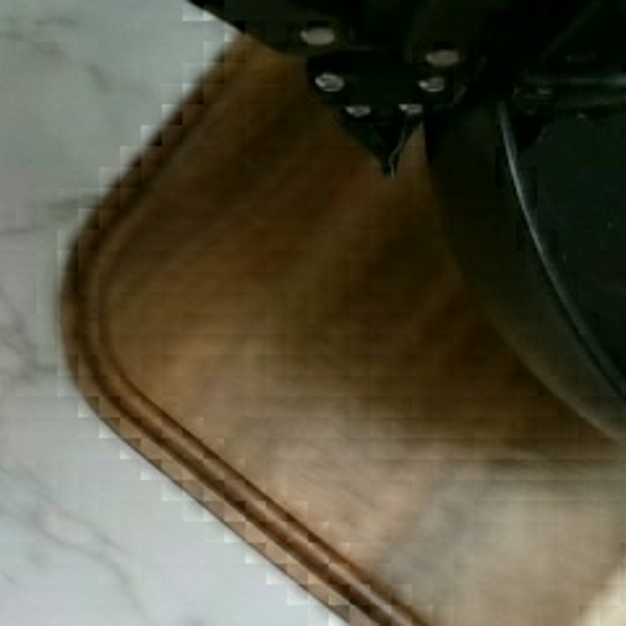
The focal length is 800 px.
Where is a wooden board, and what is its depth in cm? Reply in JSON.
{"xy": [290, 361], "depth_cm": 27.7}
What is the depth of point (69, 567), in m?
0.281
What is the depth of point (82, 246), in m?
0.282
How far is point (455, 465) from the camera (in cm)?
27.6
